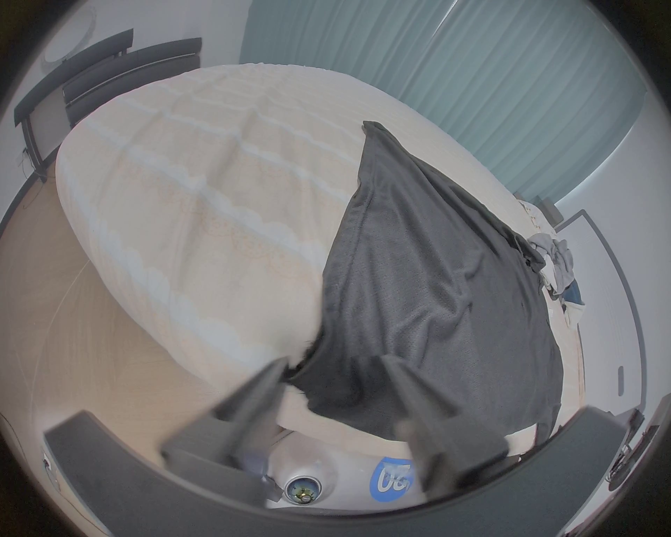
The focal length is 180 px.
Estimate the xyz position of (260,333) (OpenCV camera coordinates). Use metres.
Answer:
(-0.042, 0.037, 0.097)

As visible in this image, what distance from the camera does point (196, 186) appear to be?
0.372ft

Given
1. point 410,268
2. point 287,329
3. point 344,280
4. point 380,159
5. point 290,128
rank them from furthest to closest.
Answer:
point 380,159
point 290,128
point 410,268
point 344,280
point 287,329

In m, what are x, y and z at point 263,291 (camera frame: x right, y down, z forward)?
(-0.043, 0.014, 0.106)

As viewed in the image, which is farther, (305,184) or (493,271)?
(493,271)

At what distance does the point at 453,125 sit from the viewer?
1.009 metres

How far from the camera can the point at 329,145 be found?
204 millimetres

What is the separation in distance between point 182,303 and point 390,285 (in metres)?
0.144

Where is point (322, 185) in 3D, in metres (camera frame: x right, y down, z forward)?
(-0.011, -0.079, 0.163)

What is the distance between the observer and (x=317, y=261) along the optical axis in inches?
5.01

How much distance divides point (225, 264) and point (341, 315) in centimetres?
8.1

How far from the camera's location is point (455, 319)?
14.7cm

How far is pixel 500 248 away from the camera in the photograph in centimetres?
25.9

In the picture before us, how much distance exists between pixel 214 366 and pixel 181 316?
0.117ft

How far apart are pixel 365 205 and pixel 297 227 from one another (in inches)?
2.96

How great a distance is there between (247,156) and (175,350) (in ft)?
0.569

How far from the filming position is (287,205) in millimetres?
139

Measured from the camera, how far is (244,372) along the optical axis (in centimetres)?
9.1

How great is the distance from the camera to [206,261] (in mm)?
99

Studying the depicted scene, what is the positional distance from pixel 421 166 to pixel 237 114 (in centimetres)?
28.8

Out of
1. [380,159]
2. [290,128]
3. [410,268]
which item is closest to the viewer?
[410,268]

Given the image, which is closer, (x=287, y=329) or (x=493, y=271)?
(x=287, y=329)

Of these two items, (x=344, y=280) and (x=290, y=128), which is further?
(x=290, y=128)
